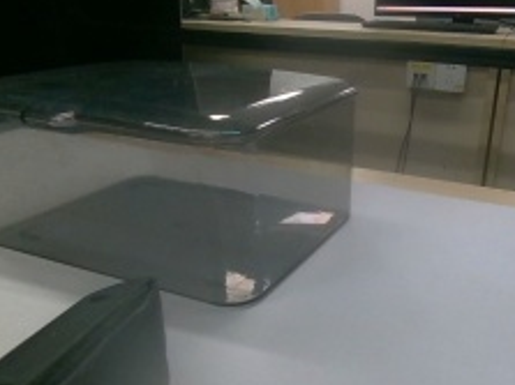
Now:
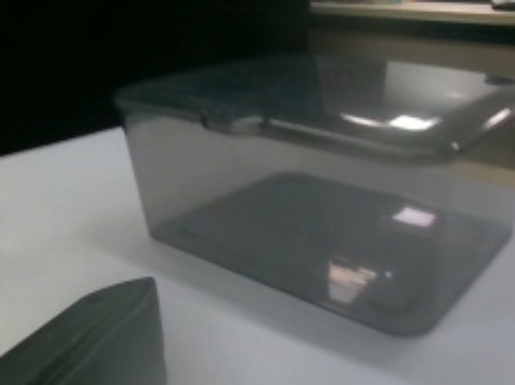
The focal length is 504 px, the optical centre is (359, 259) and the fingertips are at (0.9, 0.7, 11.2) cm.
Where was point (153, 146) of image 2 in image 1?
out of view
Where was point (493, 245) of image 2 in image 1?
[328, 226]
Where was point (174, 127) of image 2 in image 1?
[0, 128]
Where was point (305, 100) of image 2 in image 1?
[127, 95]
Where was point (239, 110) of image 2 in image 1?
[58, 106]
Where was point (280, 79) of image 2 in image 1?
[109, 79]
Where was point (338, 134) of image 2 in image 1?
[150, 123]
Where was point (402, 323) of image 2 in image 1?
[232, 295]
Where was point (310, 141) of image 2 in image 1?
[126, 131]
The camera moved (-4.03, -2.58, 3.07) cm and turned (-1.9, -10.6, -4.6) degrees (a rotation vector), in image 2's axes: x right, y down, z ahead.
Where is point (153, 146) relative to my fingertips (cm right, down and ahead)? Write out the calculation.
Match in image 1: out of view, so can't triangulate
Depth ≈ 30.8 cm
Right of the camera = (x − centre x) × depth ÷ focal length = (153 − 359) × 30.8 ÷ 504 = -12.6 cm
Down from the camera = (y − centre y) × depth ÷ focal length = (146 − 259) × 30.8 ÷ 504 = -6.9 cm
From the fingertips = (right, down, depth) − fingertips = (-12.6, -6.9, 30.8) − (0.9, 0.7, 11.2) = (-13.5, -7.6, 19.6) cm
Between the fingers? no
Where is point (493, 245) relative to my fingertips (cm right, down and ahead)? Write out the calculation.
Match in image 1: (328, 226)
Lens distortion: small
Corrected for the turn = (328, 226) rotated by (1.9, 10.6, 4.6) degrees = (425, 210)
Shift in x = 425 − 493 = -68 px
Pixels from centre = 425 − 359 = 66 px
Depth = (focal length × move right − pixels from centre × move ahead) ÷ shift = (504 × (-4.03) − 66 × 3.07) ÷ (-68) = (-2031.12 − 202.62) ÷ (-68) = -2233.74 ÷ (-68) = 32.8 cm
Right of the camera = (x − centre x) × depth ÷ focal length = (493 − 359) × 32.8 ÷ 504 = 8.7 cm
Down from the camera = (y − centre y) × depth ÷ focal length = (245 − 259) × 32.8 ÷ 504 = -0.9 cm
From the fingertips = (right, down, depth) − fingertips = (8.7, -0.9, 32.8) − (0.9, 0.7, 11.2) = (7.8, -1.6, 21.6) cm
Between the fingers? no
